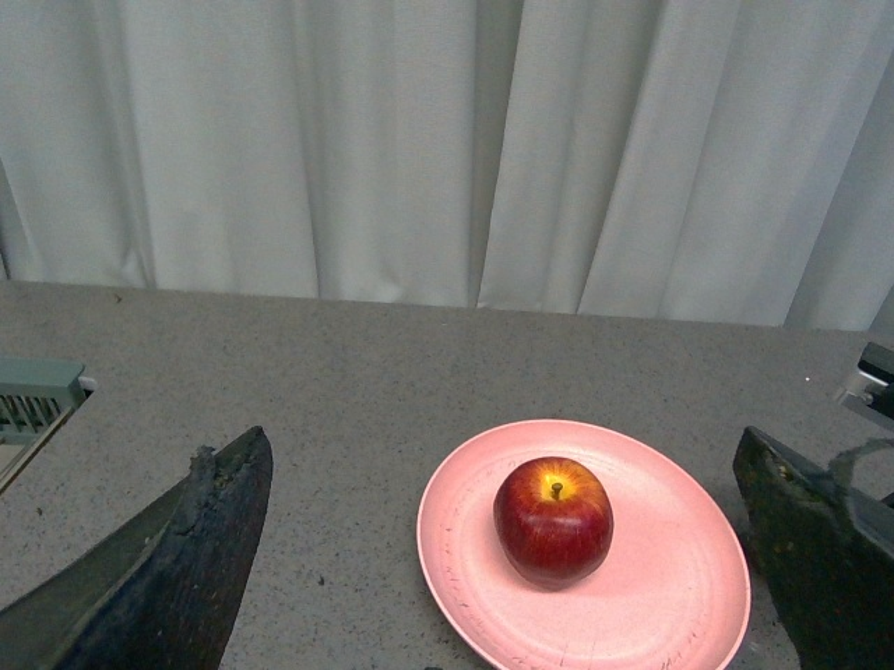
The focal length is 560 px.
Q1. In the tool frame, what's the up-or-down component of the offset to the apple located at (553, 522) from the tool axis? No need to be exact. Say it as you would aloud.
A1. down: twenty centimetres

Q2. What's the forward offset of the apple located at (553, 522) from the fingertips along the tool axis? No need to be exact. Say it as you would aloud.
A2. sixteen centimetres

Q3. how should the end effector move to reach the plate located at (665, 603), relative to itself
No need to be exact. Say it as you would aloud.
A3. right: fourteen centimetres, down: twenty-seven centimetres and forward: sixteen centimetres

